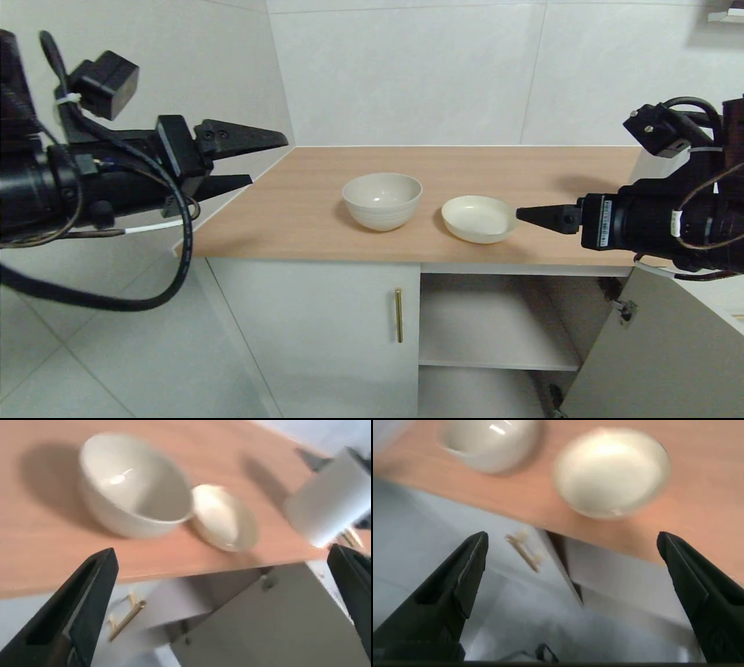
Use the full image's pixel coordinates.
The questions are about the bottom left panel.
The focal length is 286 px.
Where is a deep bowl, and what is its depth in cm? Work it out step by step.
Pixel: (134, 482)
Edge pixels: (79, 485), (190, 485)
Span in pixels = 190 − 79 = 111 px
Actual span ≈ 14.1 cm
Distance = focal length × actual span ÷ span in pixels = 286 × 14.1 ÷ 111 = 36.3 cm
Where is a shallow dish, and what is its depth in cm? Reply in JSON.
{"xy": [224, 518], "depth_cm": 53.1}
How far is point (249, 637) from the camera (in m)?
0.815
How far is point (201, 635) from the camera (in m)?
0.951
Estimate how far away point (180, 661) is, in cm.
104.7
